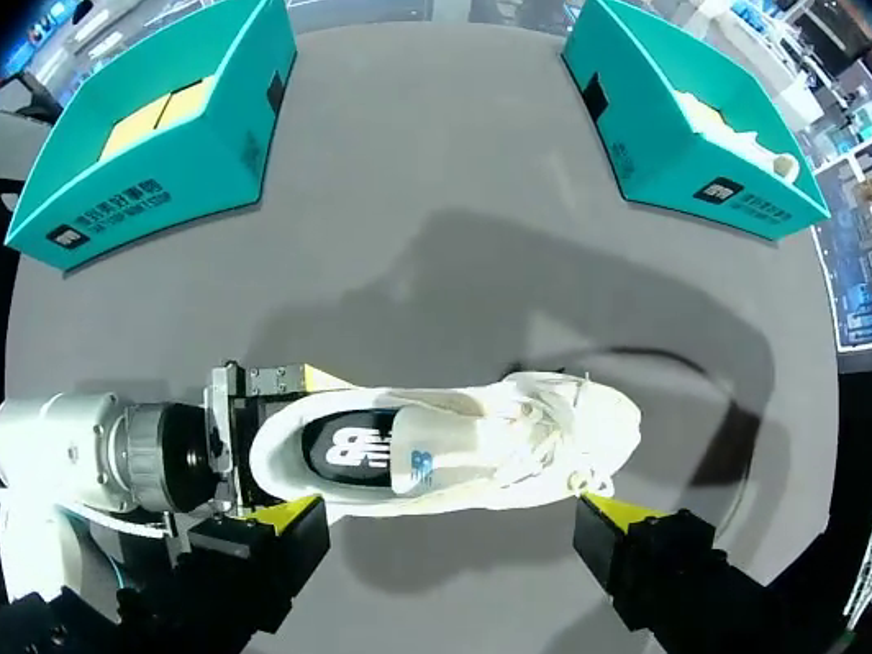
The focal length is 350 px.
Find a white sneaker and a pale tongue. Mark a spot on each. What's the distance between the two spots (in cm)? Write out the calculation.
White sneaker: pixel (533, 440), depth ~ 20.9 cm
Pale tongue: pixel (441, 449), depth ~ 20.0 cm
Gap across the image ~ 5.6 cm
Depth gap = 20.9 - 20.0 = 0.9 cm
Distance = sqrt(gap across the image**2 + depth gap**2) = sqrt(5.6**2 + 0.9**2) = 5.7 cm
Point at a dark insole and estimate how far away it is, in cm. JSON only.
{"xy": [348, 441], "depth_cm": 24.0}
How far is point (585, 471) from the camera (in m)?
0.231
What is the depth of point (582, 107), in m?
0.334
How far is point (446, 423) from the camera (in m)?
0.203
